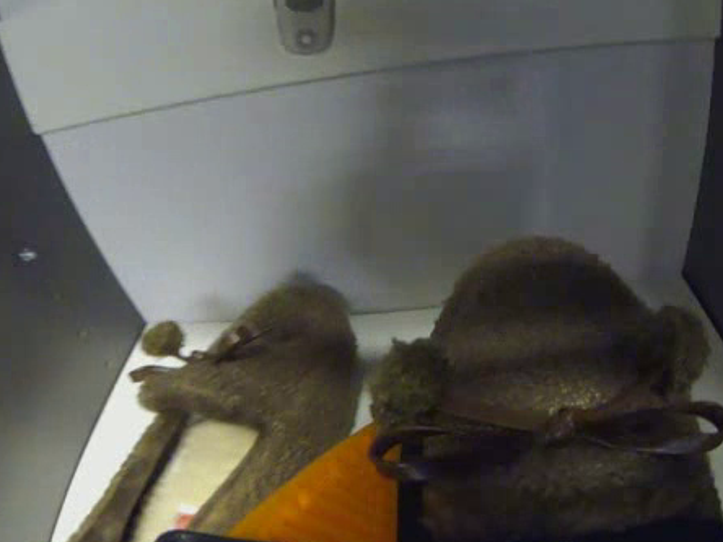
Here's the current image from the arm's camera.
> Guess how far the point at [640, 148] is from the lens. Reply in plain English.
Somewhere near 0.218 m.
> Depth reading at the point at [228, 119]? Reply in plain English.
0.232 m from the camera.
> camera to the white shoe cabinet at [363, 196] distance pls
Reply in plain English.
Roughly 0.254 m from the viewpoint.
